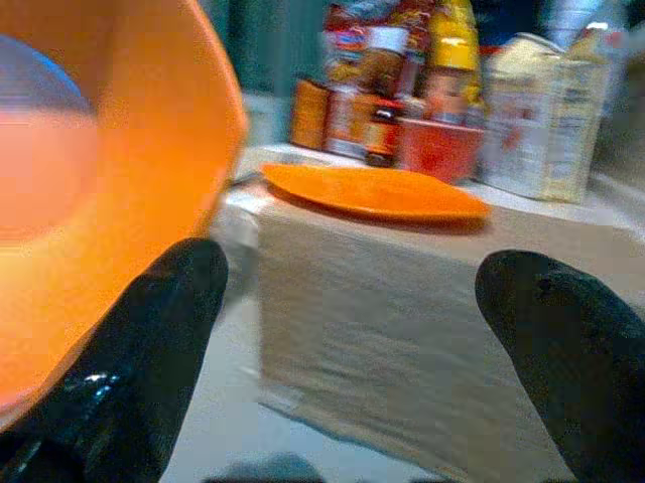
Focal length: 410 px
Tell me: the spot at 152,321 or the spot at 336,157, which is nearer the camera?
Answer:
the spot at 152,321
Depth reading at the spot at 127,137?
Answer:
about 18.9cm
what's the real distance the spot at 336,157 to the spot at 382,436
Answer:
about 49.4cm
